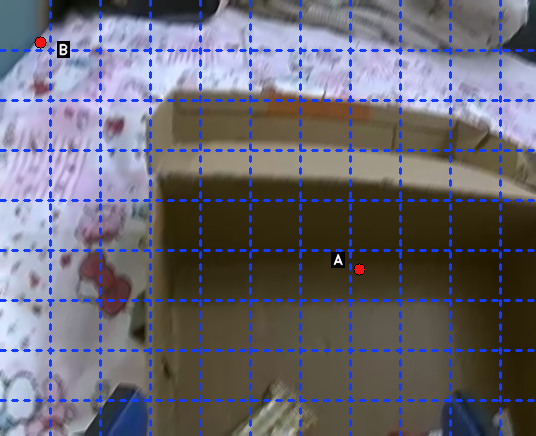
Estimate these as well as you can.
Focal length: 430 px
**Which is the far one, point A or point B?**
point B

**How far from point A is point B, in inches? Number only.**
27.2

